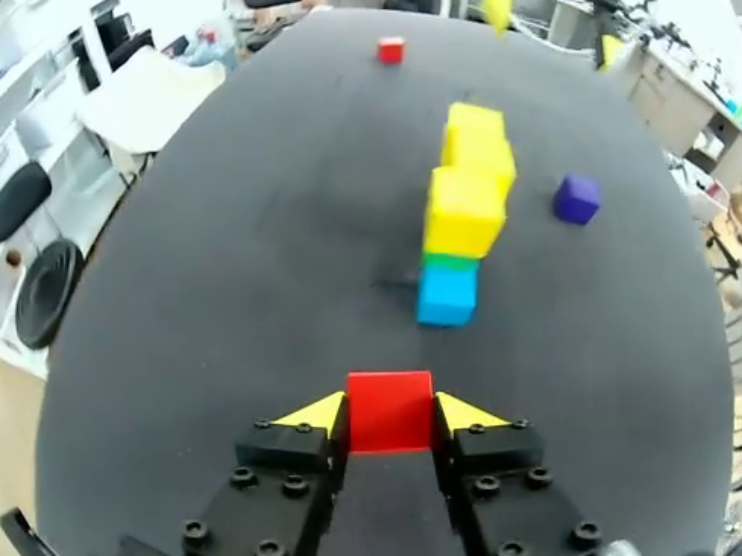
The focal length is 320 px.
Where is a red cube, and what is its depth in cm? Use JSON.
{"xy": [390, 47], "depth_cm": 36.2}
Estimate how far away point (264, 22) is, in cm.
131.4
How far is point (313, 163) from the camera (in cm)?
27.2
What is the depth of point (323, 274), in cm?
22.0
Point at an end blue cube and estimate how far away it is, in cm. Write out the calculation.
Location: (446, 290)
Opposite edges: (419, 294), (475, 298)
Span in pixels = sqrt((475 - 419)**2 + (298 - 294)**2) = 56 px
Real span ~ 3.3 cm
Distance = focal length * real span / span in pixels = 320 * 3.3 / 56 = 18.9 cm
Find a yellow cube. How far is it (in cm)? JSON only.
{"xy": [468, 208], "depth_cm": 13.5}
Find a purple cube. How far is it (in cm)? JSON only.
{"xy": [578, 193], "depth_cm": 23.2}
